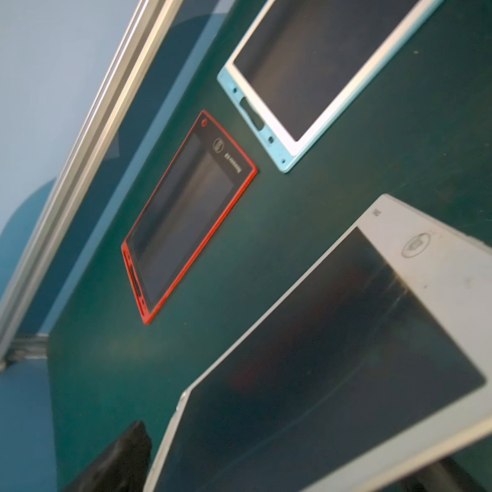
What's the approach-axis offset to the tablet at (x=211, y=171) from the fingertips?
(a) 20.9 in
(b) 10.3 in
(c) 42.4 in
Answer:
b
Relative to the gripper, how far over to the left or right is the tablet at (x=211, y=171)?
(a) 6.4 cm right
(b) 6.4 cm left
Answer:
b
